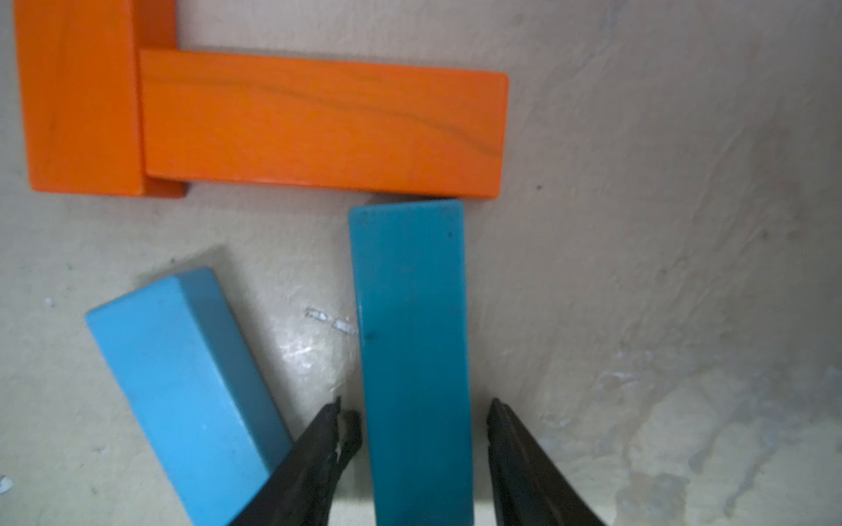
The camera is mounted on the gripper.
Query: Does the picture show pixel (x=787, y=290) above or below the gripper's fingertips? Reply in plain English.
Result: Pixel (x=787, y=290) appears above the gripper's fingertips in the picture.
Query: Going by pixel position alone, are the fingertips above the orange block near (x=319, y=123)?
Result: No.
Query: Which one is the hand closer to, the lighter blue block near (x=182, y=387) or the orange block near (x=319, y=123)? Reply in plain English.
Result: Go with the lighter blue block.
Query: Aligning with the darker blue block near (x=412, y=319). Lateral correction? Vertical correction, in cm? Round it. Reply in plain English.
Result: Just 0 cm to the left and 4 cm up.
